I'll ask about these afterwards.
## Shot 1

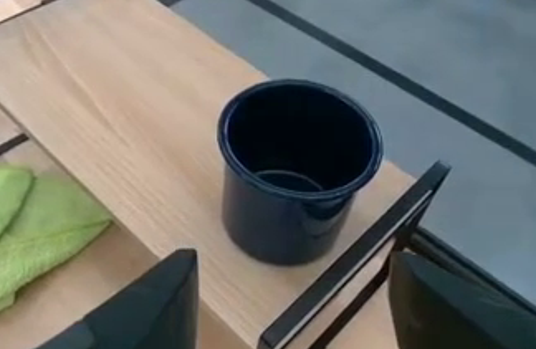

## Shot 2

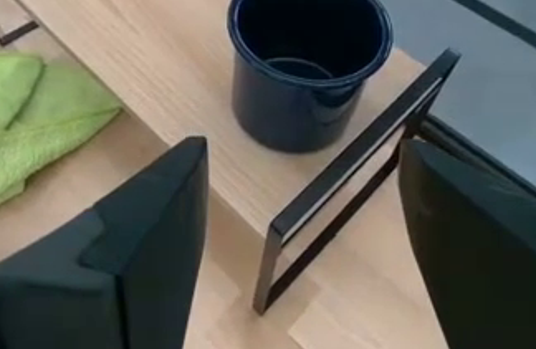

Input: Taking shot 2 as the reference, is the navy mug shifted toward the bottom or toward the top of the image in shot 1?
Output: Toward the bottom.
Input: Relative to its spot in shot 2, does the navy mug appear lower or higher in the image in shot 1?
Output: Lower.
